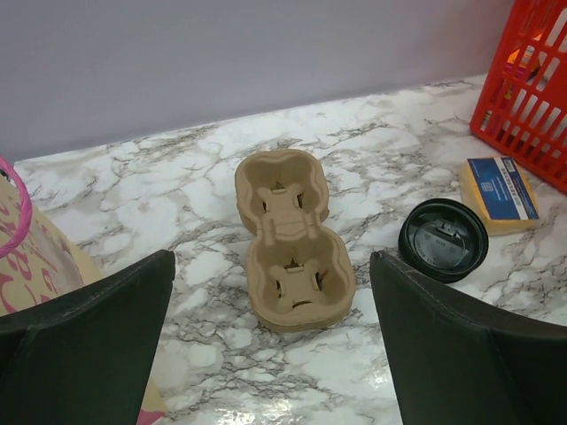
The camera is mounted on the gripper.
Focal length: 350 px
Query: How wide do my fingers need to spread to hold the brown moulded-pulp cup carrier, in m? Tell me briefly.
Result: It's about 0.091 m across.
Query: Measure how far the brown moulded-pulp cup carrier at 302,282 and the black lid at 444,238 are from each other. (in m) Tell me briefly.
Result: About 0.173 m apart.
